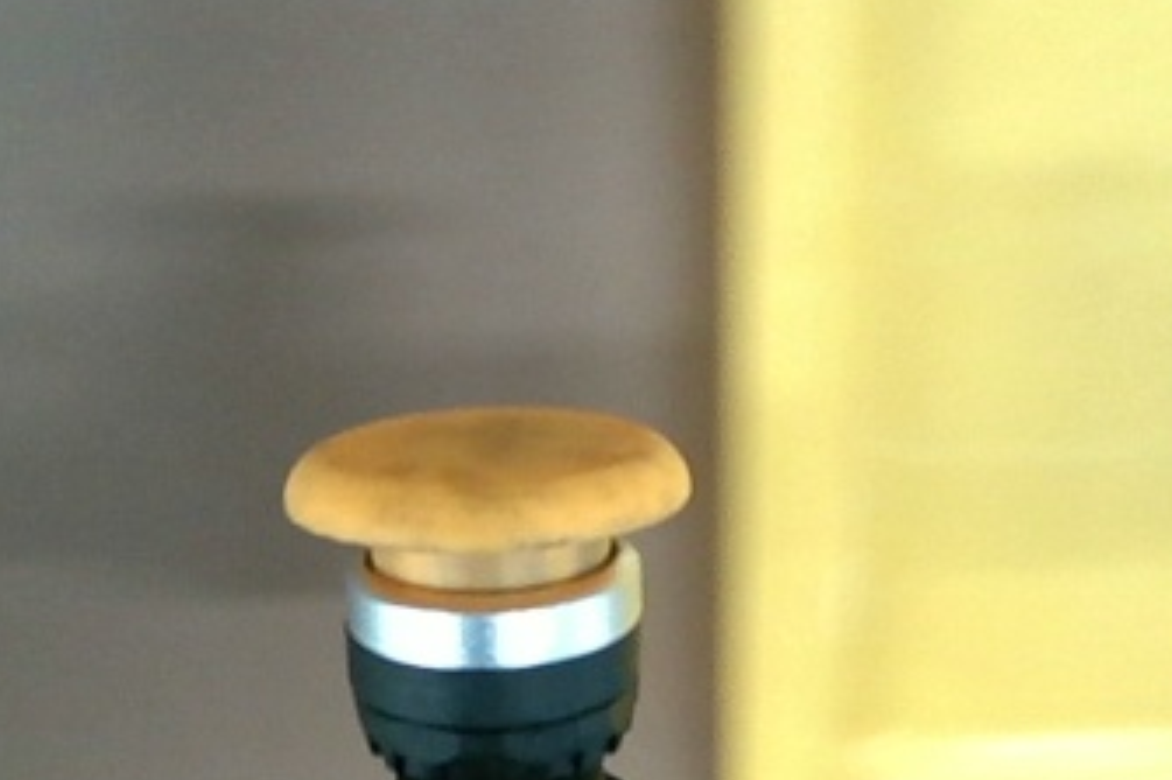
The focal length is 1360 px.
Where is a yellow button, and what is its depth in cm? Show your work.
Location: (491, 536)
Opposite edges: (288, 478), (690, 492)
Size in pixels = √((690 - 288)² + (492 - 478)²) = 402 px
Actual size ≈ 3.7 cm
Depth = focal length × actual size / size in pixels = 1360 × 3.7 / 402 = 12.5 cm
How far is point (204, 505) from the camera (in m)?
0.264
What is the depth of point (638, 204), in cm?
23.4
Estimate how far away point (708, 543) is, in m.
0.269
